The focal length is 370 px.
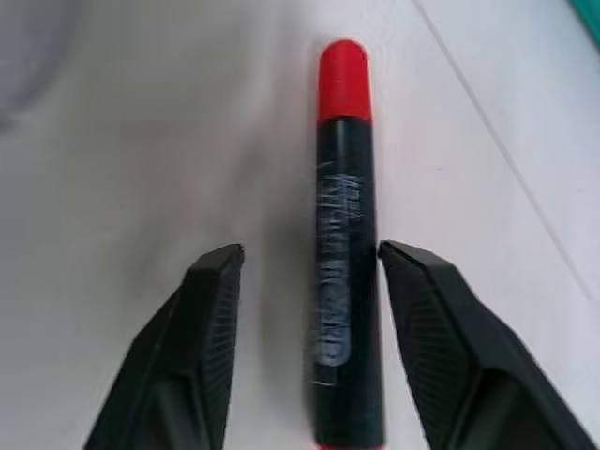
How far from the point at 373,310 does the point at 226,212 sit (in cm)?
4.8

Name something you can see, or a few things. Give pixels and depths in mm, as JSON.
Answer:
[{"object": "red-capped marker", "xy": [346, 253], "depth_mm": 98}]

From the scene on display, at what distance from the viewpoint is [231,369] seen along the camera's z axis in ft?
0.254

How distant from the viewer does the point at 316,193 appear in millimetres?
108

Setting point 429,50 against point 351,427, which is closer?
point 351,427

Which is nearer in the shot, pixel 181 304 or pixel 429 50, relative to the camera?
pixel 181 304

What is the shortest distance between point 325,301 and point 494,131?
0.101 m

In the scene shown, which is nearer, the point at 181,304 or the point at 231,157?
the point at 181,304

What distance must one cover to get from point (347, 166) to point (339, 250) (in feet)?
0.081

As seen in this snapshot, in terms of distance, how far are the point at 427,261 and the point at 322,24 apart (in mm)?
96

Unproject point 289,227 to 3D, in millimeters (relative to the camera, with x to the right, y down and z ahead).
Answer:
(-2, 1, 107)

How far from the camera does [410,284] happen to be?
80 mm

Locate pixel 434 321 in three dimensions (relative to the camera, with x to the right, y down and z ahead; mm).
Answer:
(26, 18, 68)

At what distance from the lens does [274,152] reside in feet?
0.370

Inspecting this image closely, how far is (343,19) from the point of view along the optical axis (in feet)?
0.437

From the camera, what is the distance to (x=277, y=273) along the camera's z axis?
0.103 meters

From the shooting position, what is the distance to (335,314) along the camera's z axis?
9.6 centimetres

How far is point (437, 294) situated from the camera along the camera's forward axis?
0.068 m
